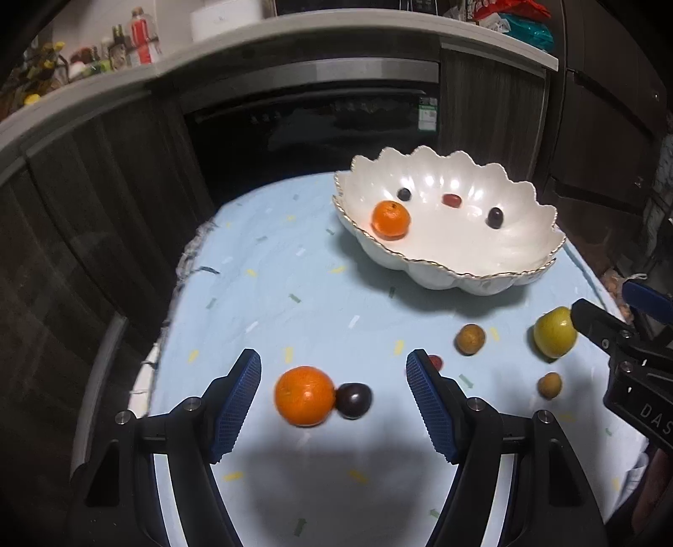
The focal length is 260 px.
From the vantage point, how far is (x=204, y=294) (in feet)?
0.885

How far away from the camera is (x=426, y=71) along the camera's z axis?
38.2 centimetres

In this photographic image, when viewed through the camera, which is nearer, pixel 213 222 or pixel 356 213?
pixel 356 213

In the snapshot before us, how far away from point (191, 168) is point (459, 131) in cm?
66.3

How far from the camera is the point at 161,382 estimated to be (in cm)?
19.3

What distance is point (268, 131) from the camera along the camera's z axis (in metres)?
0.497

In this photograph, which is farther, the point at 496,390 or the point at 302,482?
the point at 496,390

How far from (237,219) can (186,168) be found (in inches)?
13.32

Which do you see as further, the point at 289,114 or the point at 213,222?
the point at 289,114

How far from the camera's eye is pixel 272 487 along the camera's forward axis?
0.141 meters

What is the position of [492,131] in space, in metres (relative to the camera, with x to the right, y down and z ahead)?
(0.394, -0.380, 0.470)

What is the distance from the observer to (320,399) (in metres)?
0.162

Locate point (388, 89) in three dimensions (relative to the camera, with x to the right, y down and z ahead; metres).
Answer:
(0.116, -0.414, 0.427)

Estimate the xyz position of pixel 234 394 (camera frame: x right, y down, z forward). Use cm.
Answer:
(-3.5, 3.8, 8.2)

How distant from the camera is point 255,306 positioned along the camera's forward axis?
256 millimetres

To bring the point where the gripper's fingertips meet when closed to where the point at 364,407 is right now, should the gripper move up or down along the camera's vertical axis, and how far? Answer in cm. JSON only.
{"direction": "down", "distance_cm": 5.1}

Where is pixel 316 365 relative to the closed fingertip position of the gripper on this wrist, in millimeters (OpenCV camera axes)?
(-13, 32, 78)

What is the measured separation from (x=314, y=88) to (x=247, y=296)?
45.3 centimetres

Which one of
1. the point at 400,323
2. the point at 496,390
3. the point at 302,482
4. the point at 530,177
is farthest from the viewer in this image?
the point at 530,177

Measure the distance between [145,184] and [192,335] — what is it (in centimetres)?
38.8

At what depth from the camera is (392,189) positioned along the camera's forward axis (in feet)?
1.159

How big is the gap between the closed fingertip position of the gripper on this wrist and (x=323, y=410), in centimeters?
5.9

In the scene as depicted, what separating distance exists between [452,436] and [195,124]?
67.6 centimetres

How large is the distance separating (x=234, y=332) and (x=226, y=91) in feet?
1.679

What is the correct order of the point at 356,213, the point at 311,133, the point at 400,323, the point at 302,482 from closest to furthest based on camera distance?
the point at 302,482
the point at 400,323
the point at 356,213
the point at 311,133

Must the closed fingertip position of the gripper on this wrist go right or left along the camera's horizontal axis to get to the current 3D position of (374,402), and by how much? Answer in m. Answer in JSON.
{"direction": "right", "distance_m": 0.032}

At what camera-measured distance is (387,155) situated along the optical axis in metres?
0.349
